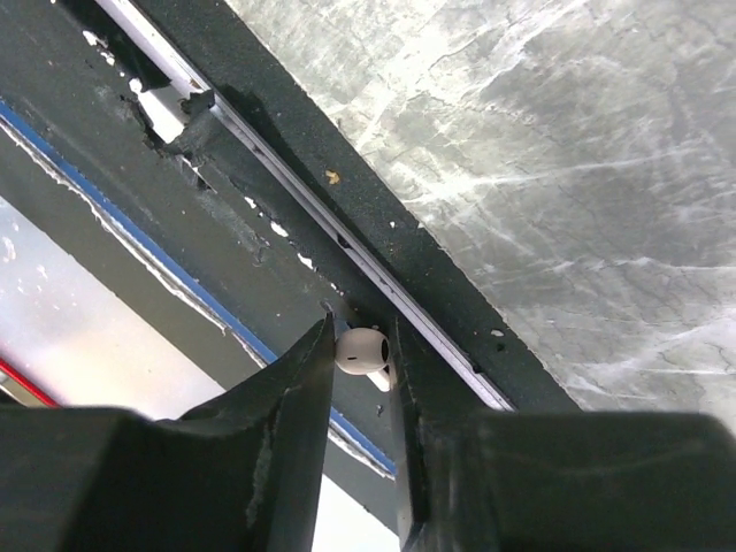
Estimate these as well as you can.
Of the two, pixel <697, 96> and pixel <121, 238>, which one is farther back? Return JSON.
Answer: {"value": "pixel <121, 238>"}
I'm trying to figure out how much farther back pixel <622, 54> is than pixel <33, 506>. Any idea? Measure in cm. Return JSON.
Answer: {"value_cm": 5}
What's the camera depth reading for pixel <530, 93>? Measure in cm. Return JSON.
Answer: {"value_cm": 9}
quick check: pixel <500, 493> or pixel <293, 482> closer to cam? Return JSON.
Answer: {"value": "pixel <500, 493>"}
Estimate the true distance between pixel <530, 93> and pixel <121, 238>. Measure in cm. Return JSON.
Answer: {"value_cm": 16}
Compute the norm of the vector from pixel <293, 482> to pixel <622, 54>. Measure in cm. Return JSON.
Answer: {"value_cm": 9}
